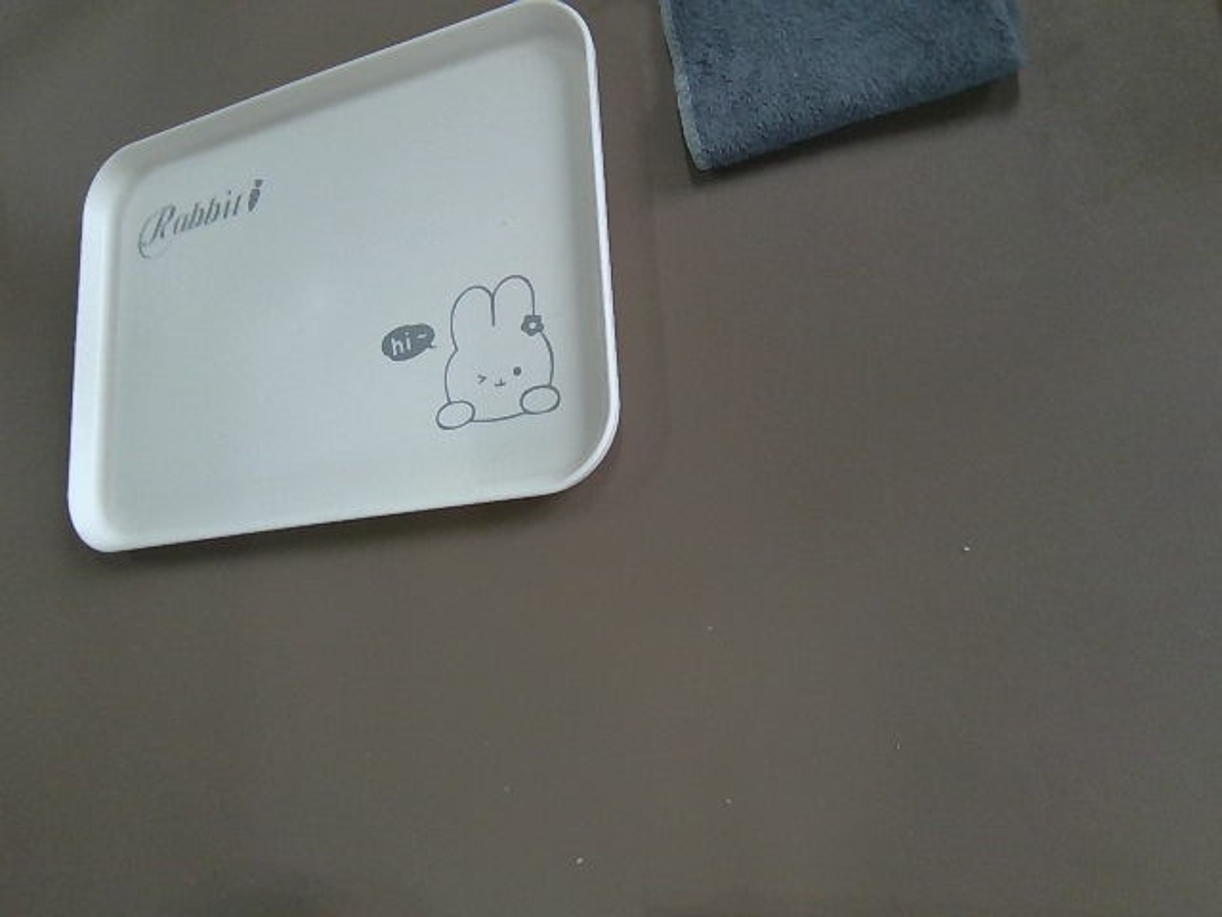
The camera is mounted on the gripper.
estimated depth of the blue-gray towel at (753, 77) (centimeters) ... 34.2
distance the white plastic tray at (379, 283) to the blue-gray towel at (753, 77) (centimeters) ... 19.0
